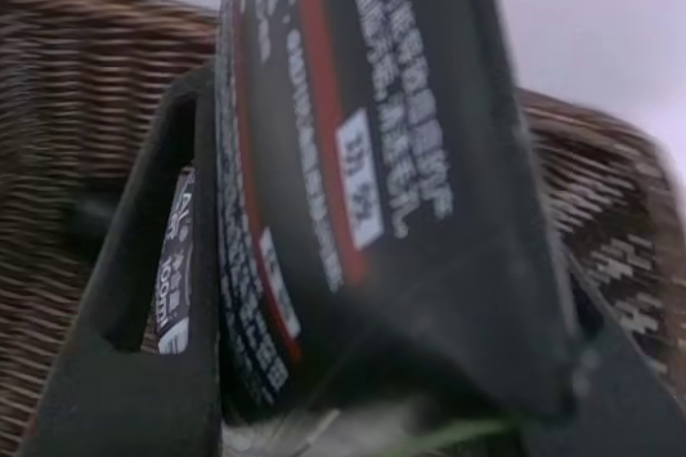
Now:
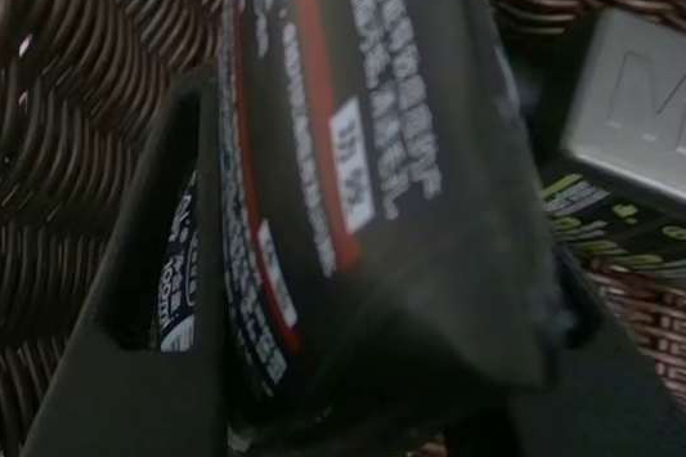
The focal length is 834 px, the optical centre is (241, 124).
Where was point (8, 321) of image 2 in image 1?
out of view
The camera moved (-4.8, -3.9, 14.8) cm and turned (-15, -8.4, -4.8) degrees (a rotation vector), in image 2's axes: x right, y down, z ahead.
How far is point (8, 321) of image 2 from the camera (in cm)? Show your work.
In image 1: out of view, so can't triangulate
Depth by eye ≈ 15.2 cm
